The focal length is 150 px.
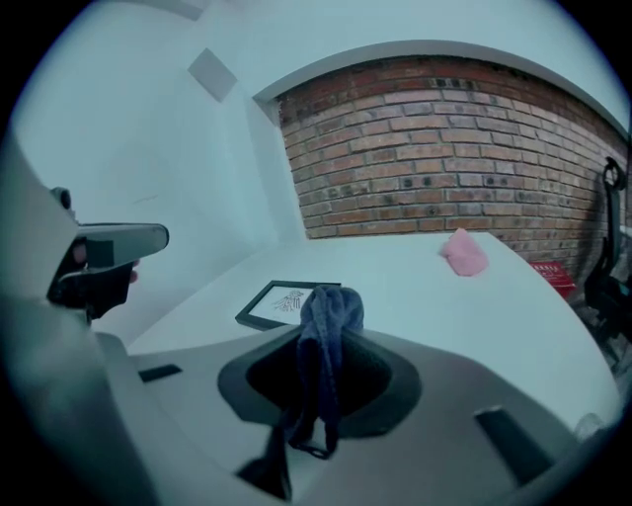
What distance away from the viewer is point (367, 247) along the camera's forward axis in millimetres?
388

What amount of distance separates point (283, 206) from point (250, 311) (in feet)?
1.71

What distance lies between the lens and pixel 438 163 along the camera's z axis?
17.15 inches

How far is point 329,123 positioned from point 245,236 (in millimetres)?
617

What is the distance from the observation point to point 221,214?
0.52 metres

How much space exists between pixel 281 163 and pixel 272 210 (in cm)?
24.7

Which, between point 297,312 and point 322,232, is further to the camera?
point 322,232

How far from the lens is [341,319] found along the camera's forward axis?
100mm

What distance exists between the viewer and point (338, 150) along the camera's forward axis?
21.95 inches

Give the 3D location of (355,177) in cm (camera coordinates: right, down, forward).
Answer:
(14.7, -31.4, 58.1)

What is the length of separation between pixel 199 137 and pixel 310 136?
18.15 inches

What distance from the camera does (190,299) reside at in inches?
12.31

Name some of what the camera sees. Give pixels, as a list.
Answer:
- cloth [323,346]

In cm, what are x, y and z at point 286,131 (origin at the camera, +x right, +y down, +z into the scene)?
(-16.2, -57.1, 58.9)

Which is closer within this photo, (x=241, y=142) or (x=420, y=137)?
(x=420, y=137)

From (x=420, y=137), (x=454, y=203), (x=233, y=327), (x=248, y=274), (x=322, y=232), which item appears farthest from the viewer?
(x=322, y=232)

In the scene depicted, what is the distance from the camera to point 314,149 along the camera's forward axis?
588 mm

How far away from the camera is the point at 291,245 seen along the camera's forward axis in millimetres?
535
